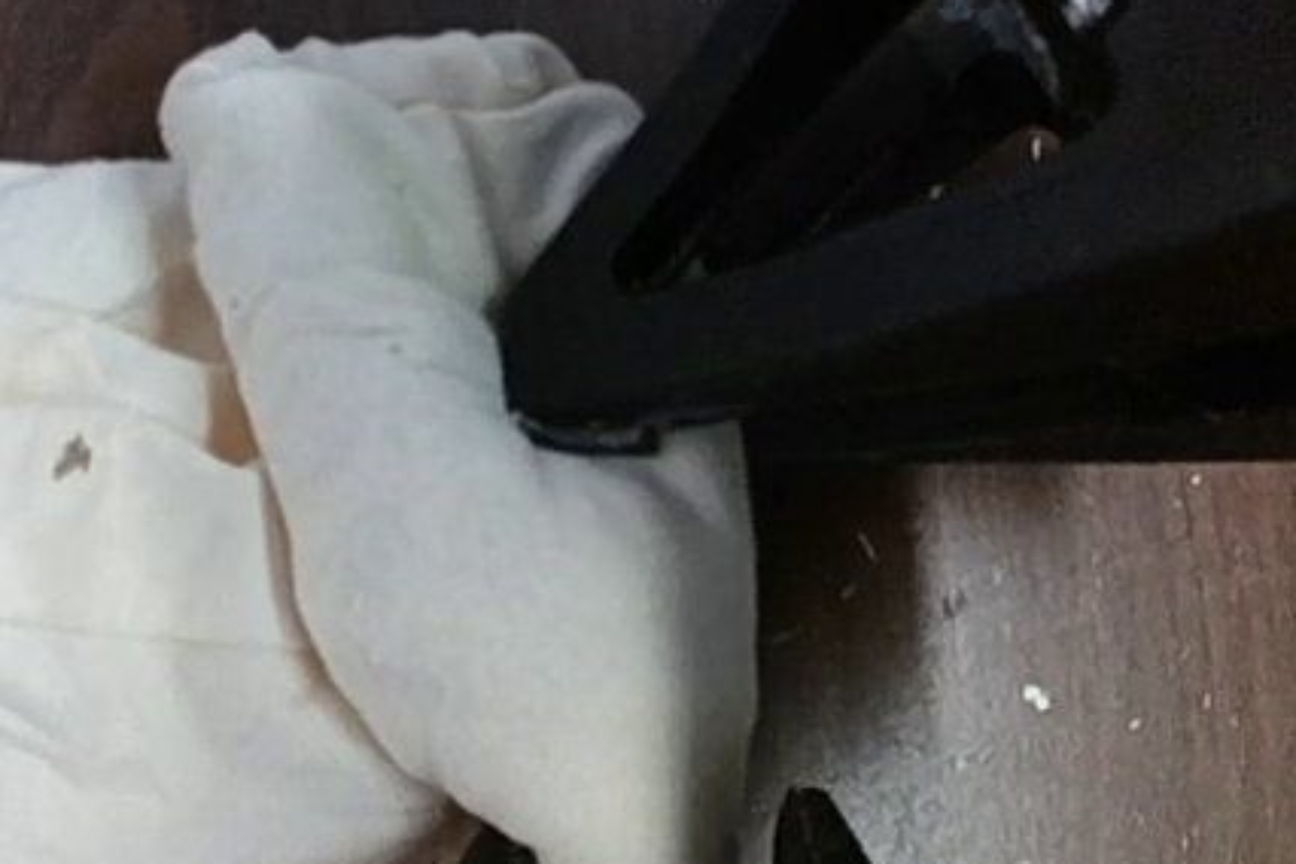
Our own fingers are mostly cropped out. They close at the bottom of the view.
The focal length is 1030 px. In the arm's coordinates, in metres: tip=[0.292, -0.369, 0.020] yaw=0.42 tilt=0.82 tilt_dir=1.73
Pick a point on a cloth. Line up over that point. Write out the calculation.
Cloth: at (123, 579)
Spot straight below the gripper: (664, 838)
Error right in the picture ≈ -0.053 m
Error up in the picture ≈ 0.023 m
Picture right, in the arm's axes = (cos(yaw), sin(yaw)) = (cos(0.42), sin(0.42)) = (0.913, 0.408)
Picture up, in the arm's axes = (-sin(yaw), cos(yaw)) = (-0.408, 0.913)
Move = error right × picture right + error up × picture up = -0.053 × (0.913, 0.408) + 0.023 × (-0.408, 0.913) = (-0.058, -0.001) m
Goal = tip + move = (0.292, -0.369) + (-0.058, -0.001) = (0.234, -0.370) m
Distance to move = √((-0.058)² + (-0.001)²) = 0.058 m
Already lined up (within 0.02 m)? 0.058 ≥ 0.02, so no
